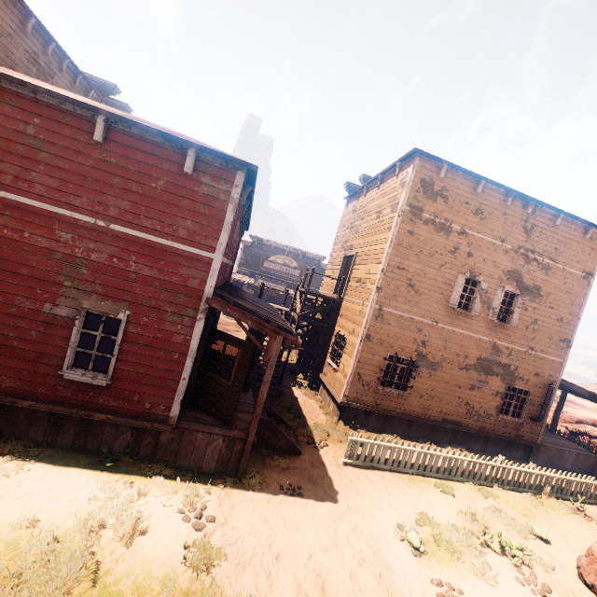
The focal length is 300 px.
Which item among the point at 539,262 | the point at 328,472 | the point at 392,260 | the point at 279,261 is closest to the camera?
the point at 328,472

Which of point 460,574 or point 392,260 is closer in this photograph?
point 460,574

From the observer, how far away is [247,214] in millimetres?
11141

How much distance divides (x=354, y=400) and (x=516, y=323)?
7.90 meters

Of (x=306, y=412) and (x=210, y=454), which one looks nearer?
(x=210, y=454)

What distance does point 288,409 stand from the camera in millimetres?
11484

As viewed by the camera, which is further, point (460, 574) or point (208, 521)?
point (460, 574)

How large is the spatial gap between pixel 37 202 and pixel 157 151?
256 cm

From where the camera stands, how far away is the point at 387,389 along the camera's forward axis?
40.0 ft

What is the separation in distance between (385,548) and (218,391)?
16.8ft

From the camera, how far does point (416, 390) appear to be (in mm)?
12500

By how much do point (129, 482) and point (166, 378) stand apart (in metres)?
2.10

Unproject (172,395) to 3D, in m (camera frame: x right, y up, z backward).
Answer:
(-2.89, -2.23, -6.83)

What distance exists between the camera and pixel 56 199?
604 cm

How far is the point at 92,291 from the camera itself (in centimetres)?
632

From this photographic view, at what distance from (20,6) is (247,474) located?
52.6ft

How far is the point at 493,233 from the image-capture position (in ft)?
40.9

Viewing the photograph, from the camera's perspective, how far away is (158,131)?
6.05m

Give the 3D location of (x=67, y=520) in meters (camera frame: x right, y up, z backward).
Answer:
(-3.89, -3.75, -5.03)

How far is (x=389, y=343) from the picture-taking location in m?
12.1

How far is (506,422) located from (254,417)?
41.3 feet

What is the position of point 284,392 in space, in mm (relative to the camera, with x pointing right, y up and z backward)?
(-661, -4284, -13641)

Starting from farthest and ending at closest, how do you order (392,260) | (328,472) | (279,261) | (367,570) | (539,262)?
1. (279,261)
2. (539,262)
3. (392,260)
4. (328,472)
5. (367,570)
